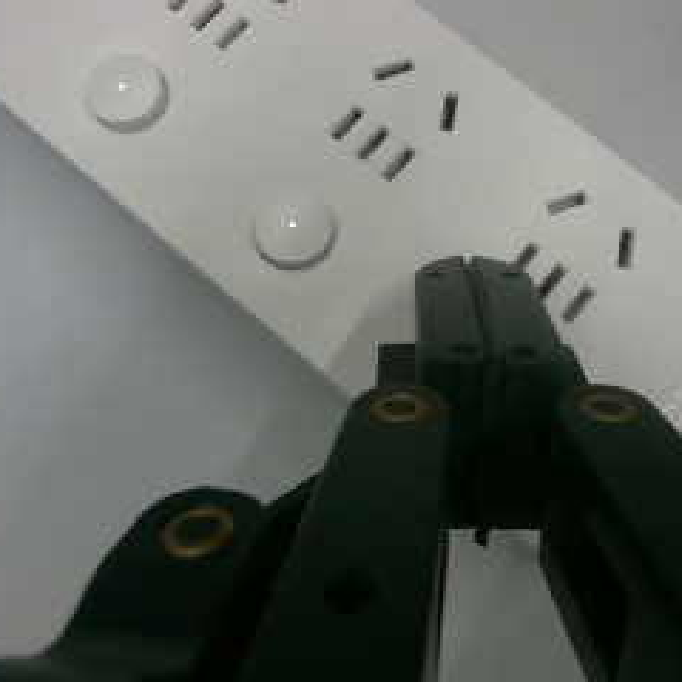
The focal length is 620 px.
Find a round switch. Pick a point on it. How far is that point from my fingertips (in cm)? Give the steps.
Where the fingertips would meet: at (453, 314), depth ~ 10.8 cm
Round switch: at (294, 228), depth ~ 11.2 cm
Ahead = object depth - fingertip depth = 11.2 - 10.8 = 0.4 cm
Right of the fingertips ~ -2.9 cm
Down from the fingertips ~ -1.6 cm
Straight-line distance = sqrt(ahead**2 + right**2 + down**2) = sqrt(0.4**2 + (-2.9)**2 + (-1.6)**2) = 3.3 cm
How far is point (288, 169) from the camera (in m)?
0.115
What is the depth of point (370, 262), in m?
0.113
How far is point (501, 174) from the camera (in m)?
0.117
